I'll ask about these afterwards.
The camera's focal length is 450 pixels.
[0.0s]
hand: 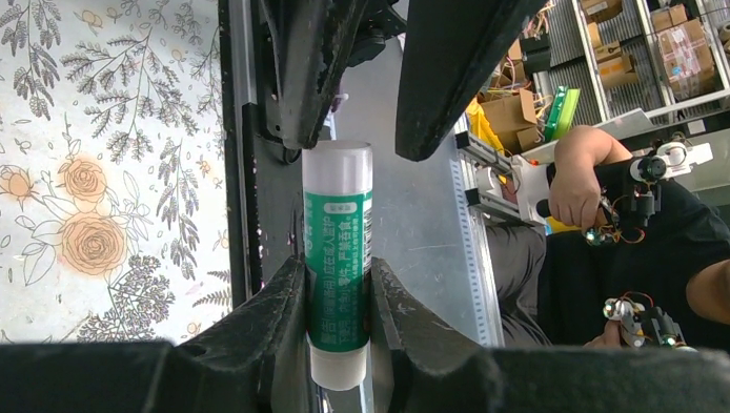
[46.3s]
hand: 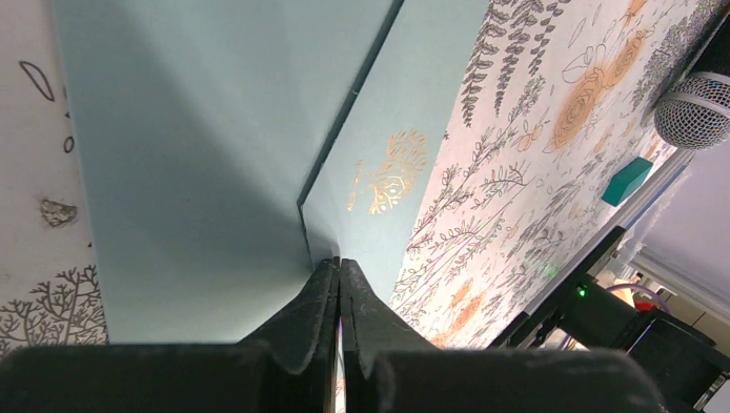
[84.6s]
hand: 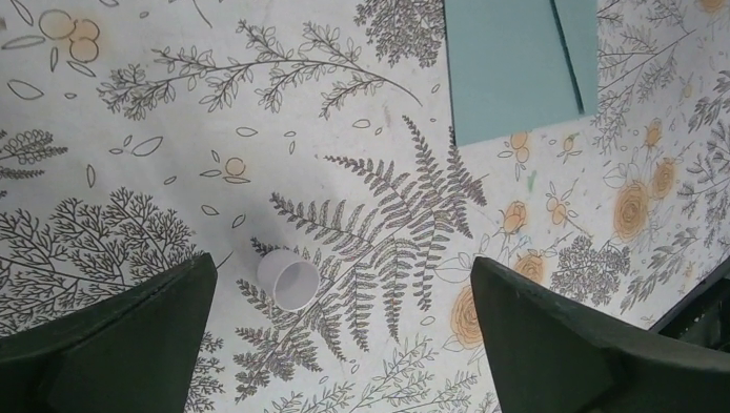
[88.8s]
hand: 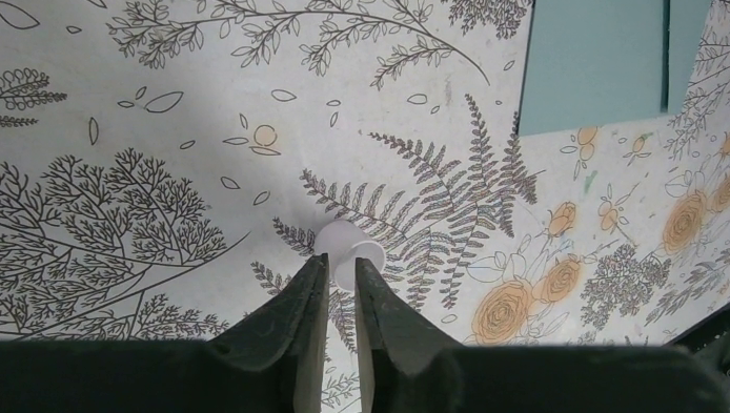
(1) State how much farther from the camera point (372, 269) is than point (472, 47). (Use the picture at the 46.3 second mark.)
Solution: About 3 centimetres.
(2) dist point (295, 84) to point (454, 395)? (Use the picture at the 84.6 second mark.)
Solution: Somewhere around 19 centimetres.
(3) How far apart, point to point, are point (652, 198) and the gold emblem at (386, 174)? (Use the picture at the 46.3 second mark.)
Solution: roughly 56 centimetres
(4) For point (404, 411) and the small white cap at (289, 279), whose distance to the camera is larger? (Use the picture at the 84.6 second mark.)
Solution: Looks like point (404, 411).
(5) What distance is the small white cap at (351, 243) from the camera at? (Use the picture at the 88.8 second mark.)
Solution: Roughly 17 centimetres.
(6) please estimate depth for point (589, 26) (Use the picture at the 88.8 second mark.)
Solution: 19 centimetres from the camera.
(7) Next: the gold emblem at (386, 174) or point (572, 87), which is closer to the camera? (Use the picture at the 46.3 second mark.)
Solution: Pretty sure it's the gold emblem at (386, 174).
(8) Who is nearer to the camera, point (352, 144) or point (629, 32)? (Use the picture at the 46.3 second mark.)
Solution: point (352, 144)
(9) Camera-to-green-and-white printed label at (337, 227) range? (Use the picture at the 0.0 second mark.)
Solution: 12 centimetres, roughly.
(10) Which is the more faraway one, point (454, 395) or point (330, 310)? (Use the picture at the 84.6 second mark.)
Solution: Point (454, 395) is the farther one.
